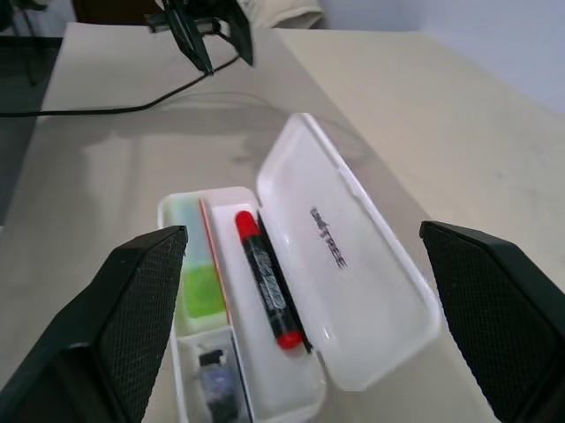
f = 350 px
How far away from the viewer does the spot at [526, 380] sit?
61 mm
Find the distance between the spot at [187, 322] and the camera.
249 mm
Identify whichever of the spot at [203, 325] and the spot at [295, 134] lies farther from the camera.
the spot at [295, 134]
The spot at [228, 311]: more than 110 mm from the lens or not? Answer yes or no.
yes
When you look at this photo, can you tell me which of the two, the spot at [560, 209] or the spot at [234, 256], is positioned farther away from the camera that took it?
the spot at [560, 209]
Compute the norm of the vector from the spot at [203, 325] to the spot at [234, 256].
65 mm
